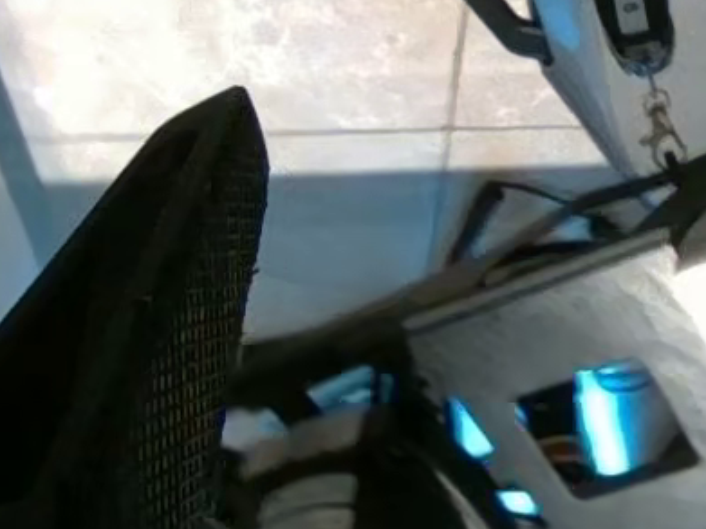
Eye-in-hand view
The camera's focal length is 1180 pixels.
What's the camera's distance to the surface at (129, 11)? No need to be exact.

Roughly 38in

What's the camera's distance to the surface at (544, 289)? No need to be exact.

Roughly 15in

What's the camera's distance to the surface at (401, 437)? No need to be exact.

Roughly 17in

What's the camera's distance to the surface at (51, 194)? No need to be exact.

Roughly 46in

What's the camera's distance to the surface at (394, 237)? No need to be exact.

Roughly 48in

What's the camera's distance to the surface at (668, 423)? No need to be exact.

Roughly 16in

